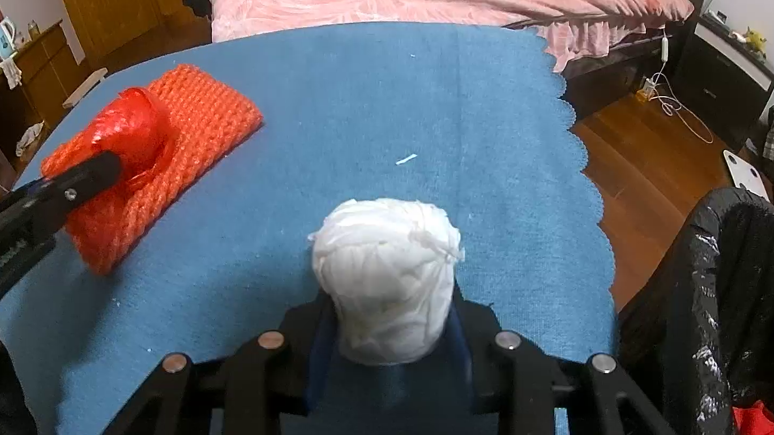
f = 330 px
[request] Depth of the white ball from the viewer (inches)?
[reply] It's roughly 3.6 inches from the lens.
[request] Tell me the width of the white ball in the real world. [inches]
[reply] Maybe 1.6 inches.
